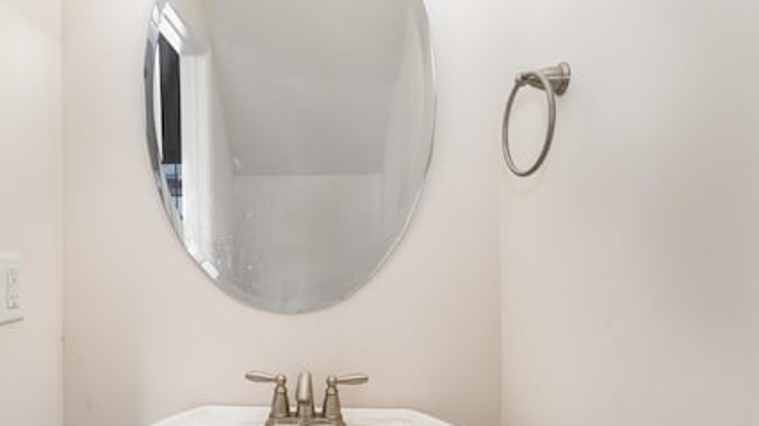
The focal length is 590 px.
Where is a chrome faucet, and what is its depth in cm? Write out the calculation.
Position in the image: (305, 401)
Endpoints: (244, 376), (366, 382)
Size in pixels = √((366 − 244)² + (382 − 376)²) = 122 px
Real size ≈ 21.8 cm
Distance from the camera = focal length × real size ÷ size in pixels = 590 × 21.8 ÷ 122 = 105.4 cm
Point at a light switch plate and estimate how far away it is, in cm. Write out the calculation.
Position in the image: (9, 287)
Endpoints: (9, 253), (9, 321)
Size in pixels = 321 − 253 = 68 px
Real size ≈ 11.5 cm
Distance from the camera = focal length × real size ÷ size in pixels = 590 × 11.5 ÷ 68 = 99.8 cm
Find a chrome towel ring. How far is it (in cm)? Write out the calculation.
Position in the image: (553, 91)
Endpoints: (515, 173), (554, 65)
Size in pixels = √((554 − 515)² + (173 − 65)²) = 115 px
Real size ≈ 18.7 cm
Distance from the camera = focal length × real size ÷ size in pixels = 590 × 18.7 ÷ 115 = 95.9 cm
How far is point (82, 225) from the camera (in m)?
1.17
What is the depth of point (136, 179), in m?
1.16
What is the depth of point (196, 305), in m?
1.15
